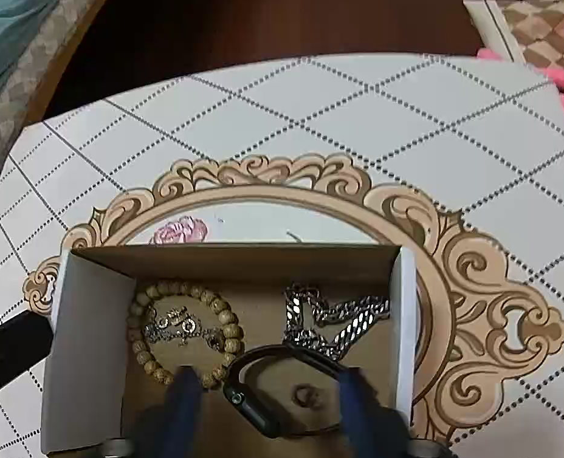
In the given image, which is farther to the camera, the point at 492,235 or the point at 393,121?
the point at 393,121

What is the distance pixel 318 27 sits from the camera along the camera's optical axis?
92.6 cm

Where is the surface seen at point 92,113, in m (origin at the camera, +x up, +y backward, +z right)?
(0.123, -0.333, -0.189)

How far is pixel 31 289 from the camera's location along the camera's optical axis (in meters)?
0.274

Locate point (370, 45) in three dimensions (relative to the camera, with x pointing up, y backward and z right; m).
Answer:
(0.475, -0.864, 0.226)

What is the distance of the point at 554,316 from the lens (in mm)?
175

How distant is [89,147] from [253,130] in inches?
6.50

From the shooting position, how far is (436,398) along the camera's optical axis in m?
0.177

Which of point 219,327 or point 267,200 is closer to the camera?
point 219,327

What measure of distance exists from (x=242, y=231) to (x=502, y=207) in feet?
0.554

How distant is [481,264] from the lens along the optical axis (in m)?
0.198

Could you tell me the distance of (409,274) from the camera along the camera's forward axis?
138 mm

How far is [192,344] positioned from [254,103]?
0.182 m

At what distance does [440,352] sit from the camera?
18.7cm

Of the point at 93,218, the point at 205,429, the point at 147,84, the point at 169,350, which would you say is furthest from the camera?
the point at 147,84

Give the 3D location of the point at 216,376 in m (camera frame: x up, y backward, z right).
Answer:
(-0.085, -0.202, -0.038)

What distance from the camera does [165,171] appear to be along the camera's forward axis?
0.909 ft

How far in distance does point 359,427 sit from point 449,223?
0.156 metres

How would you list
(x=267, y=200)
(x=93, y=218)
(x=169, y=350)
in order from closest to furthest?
(x=169, y=350) → (x=267, y=200) → (x=93, y=218)

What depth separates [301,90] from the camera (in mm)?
274

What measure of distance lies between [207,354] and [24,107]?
53.1 centimetres

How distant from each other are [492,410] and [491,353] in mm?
33

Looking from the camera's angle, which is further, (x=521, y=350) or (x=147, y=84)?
(x=147, y=84)
